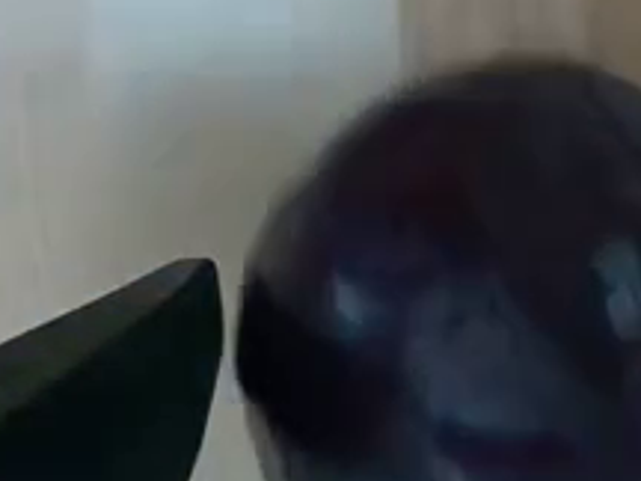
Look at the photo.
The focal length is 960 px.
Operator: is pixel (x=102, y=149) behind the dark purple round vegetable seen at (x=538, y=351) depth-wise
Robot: Yes
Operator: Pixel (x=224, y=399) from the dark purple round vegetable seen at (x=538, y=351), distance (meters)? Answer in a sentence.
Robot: Pixel (x=224, y=399) and the dark purple round vegetable seen at (x=538, y=351) are 0.072 m apart.
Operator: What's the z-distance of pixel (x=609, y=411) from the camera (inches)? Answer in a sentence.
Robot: The camera is separated from pixel (x=609, y=411) by 3.3 in.
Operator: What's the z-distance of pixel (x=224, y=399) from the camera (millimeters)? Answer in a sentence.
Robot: Along the camera's viewing axis, pixel (x=224, y=399) is 147 mm out.
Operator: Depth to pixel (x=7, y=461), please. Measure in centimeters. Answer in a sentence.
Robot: The distance between the lens and pixel (x=7, y=461) is 7.5 cm.
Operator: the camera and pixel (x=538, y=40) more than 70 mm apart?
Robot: Yes
